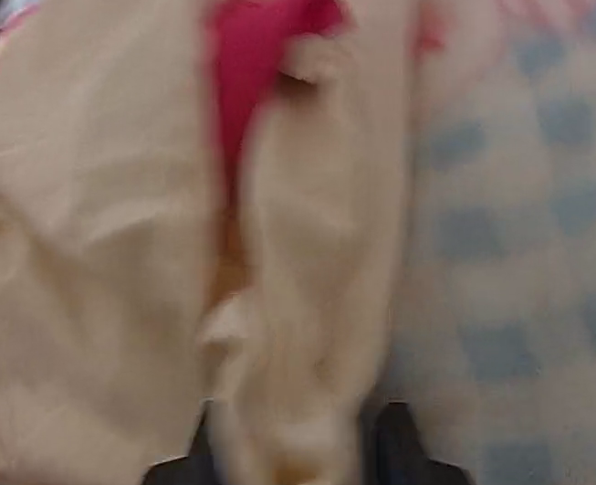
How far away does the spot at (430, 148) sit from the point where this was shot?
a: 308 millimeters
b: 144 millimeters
b
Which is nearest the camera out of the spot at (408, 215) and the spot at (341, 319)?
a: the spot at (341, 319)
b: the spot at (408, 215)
a
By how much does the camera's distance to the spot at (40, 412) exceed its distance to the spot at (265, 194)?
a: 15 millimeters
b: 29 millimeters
b
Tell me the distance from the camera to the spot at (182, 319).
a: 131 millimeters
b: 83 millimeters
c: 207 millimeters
a
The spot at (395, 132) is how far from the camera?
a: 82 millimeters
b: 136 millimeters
b
